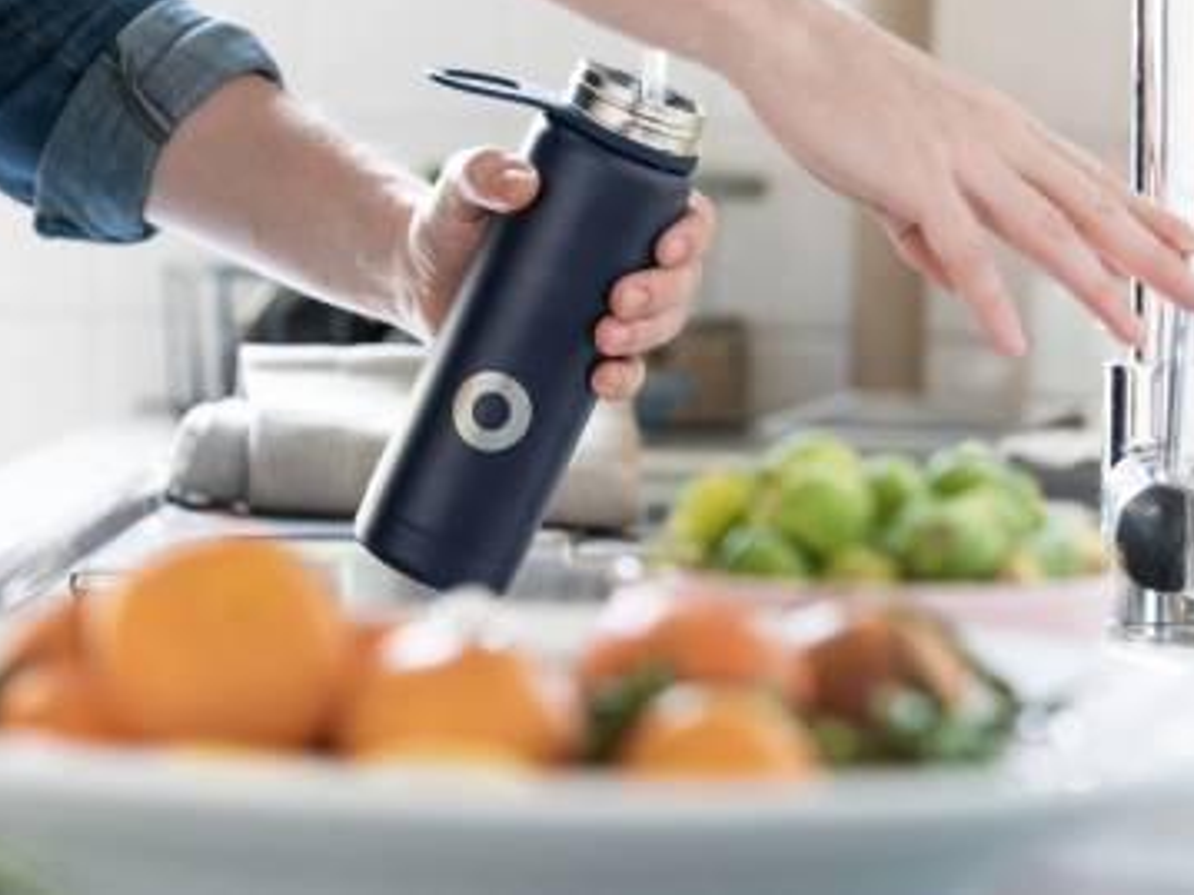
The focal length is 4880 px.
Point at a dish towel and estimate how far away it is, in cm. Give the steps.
Location: (347, 430)
Endpoints: (177, 424), (640, 464)
Apparent span = √((640 − 177)² + (464 − 424)²) = 465 px
Real span ≈ 25.8 cm
Distance from the camera = focal length × real span / apparent span = 4880 × 25.8 / 465 = 270.8 cm
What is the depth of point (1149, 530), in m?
2.117
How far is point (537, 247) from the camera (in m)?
2.031
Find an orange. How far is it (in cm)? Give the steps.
Location: (221, 643)
Endpoints: (88, 633), (340, 653)
Apparent span = √((340 − 88)² + (653 − 633)²) = 253 px
Real span ≈ 7.6 cm
Distance from the camera = focal length × real span / apparent span = 4880 × 7.6 / 253 = 146.6 cm
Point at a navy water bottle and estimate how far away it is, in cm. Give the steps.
Location: (530, 331)
Endpoints: (424, 577), (630, 78)
Apparent span = √((630 − 424)² + (577 − 78)²) = 540 px
Real span ≈ 22.4 cm
Distance from the camera = focal length × real span / apparent span = 4880 × 22.4 / 540 = 202.4 cm
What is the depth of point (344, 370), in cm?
284.7
